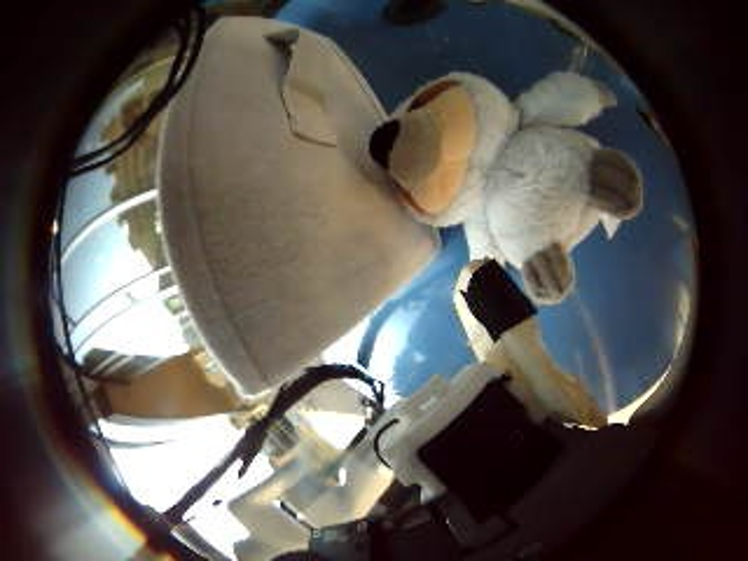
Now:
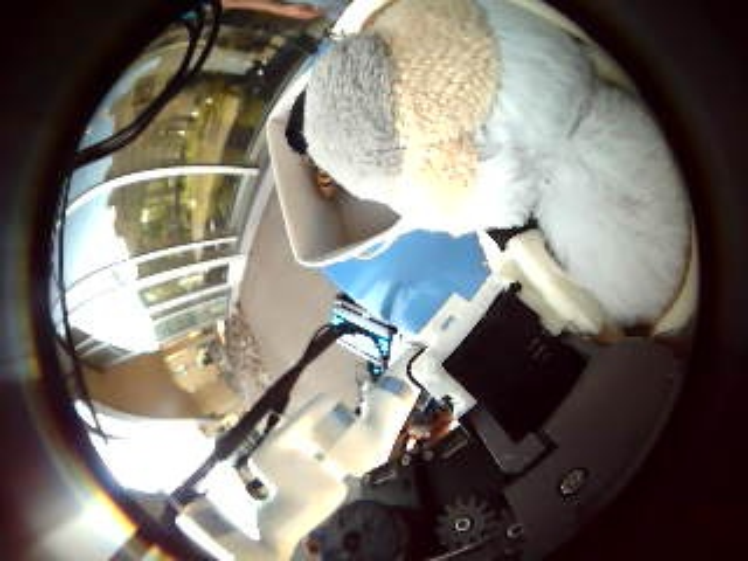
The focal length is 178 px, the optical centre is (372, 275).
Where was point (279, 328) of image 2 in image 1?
hidden
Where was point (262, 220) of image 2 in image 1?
hidden
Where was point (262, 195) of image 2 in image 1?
hidden
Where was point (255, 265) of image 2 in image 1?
hidden
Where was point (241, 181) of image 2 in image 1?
hidden
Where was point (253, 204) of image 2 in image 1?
hidden
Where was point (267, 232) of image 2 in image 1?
hidden
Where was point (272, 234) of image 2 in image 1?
hidden
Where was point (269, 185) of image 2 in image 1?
hidden
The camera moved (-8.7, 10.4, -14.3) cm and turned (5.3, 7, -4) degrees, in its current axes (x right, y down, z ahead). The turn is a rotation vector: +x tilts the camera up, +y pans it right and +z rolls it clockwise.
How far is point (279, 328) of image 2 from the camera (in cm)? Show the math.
In image 1: hidden, so can't triangulate
Depth ≈ 247.9 cm
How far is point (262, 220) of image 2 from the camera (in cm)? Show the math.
In image 1: hidden, so can't triangulate
Depth ≈ 202.9 cm
